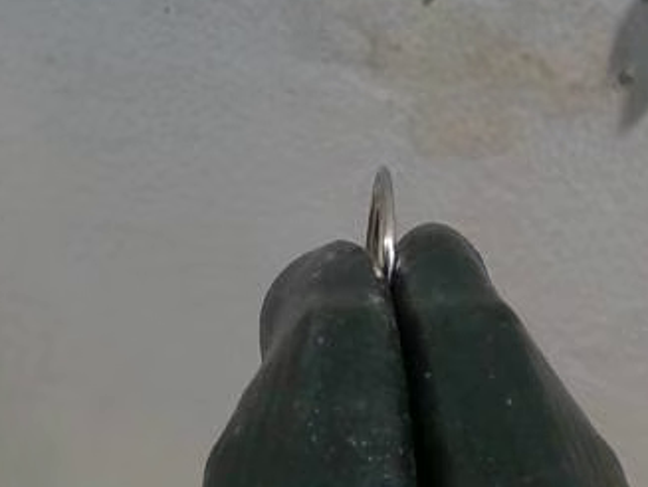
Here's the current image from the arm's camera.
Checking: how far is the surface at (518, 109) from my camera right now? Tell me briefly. The depth is 26.6 centimeters.
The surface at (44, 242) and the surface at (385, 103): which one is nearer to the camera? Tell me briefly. The surface at (385, 103) is nearer.
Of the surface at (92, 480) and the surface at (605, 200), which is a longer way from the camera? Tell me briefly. The surface at (92, 480) is further away.
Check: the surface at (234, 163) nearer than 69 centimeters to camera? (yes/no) Yes.
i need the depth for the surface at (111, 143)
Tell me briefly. I'd say 32.5 centimeters.
